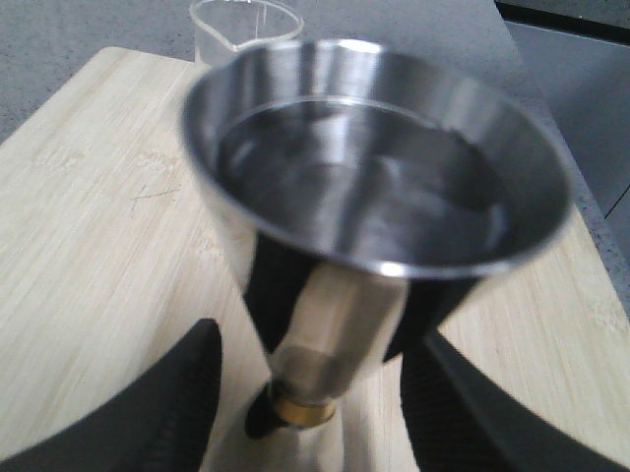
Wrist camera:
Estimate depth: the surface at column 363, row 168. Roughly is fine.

Close to 9 centimetres.

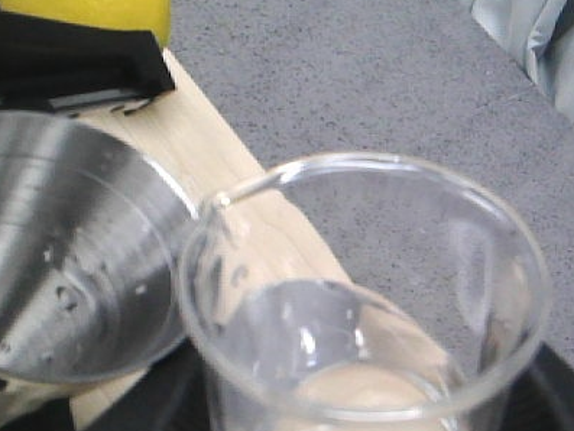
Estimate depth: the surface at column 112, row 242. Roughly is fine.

Close to 13 centimetres.

